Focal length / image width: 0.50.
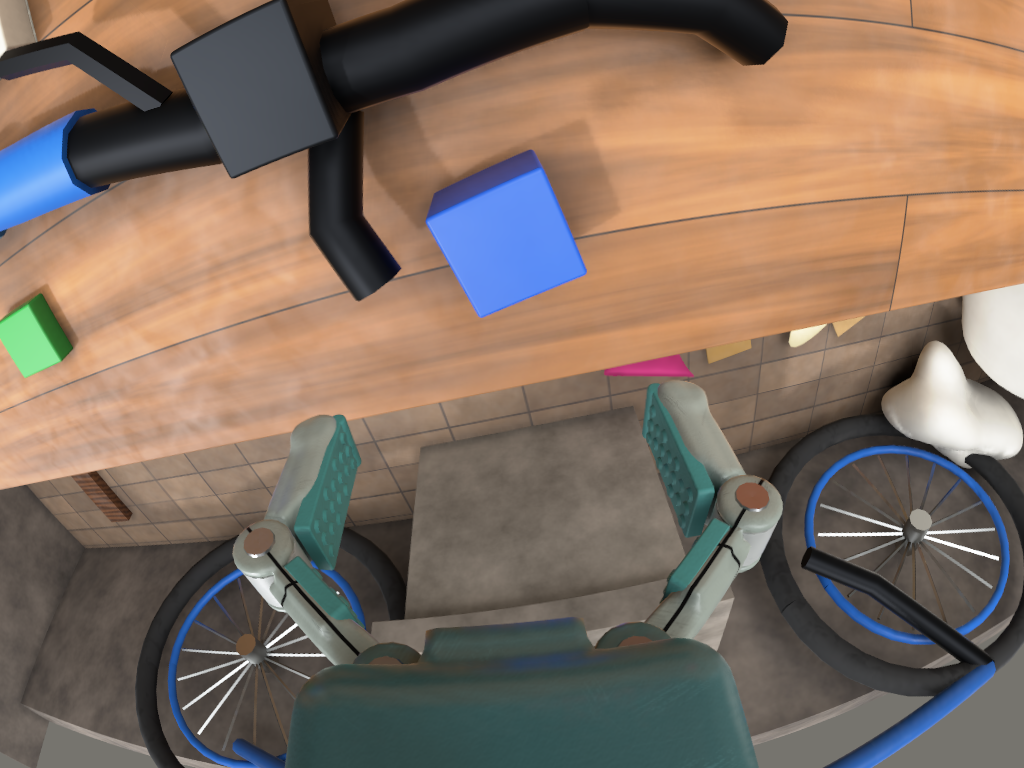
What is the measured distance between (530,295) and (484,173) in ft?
0.207

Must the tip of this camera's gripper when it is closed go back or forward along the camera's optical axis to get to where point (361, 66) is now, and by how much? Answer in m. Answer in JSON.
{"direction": "forward", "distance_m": 0.040}

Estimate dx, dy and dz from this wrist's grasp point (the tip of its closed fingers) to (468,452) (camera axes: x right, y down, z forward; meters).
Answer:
(-0.113, 0.174, 1.231)

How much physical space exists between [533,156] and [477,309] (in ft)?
0.248

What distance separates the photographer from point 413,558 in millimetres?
1107

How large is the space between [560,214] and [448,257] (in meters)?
0.052

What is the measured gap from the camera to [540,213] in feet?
0.681

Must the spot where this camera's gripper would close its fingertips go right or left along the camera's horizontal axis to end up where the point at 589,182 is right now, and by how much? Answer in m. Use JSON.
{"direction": "right", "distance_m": 0.043}

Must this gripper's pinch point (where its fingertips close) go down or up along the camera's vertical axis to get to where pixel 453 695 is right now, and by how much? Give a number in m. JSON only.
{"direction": "down", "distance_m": 0.027}

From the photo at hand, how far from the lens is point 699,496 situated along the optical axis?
8.9cm

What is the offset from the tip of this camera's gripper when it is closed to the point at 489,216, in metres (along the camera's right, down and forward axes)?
(-0.006, -0.080, 0.088)

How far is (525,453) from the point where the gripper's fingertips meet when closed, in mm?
1197

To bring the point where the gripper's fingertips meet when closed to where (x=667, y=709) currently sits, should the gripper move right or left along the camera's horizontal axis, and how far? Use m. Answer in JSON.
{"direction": "right", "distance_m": 0.021}

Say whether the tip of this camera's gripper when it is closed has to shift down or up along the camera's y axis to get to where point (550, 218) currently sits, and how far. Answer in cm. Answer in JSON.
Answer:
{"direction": "up", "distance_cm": 7.9}

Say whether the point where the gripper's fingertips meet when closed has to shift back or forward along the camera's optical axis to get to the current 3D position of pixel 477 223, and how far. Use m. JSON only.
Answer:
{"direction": "forward", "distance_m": 0.089}

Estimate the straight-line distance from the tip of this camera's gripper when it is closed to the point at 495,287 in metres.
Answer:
0.120

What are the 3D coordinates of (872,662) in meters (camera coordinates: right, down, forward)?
(0.773, 0.597, 0.785)

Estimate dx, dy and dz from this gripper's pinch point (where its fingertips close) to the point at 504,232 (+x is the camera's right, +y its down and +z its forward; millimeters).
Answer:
(0, -74, 92)

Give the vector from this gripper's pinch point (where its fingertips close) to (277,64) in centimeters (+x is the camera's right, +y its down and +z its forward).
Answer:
(-7.9, -12.1, 2.2)

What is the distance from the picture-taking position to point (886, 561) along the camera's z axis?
98.0 cm
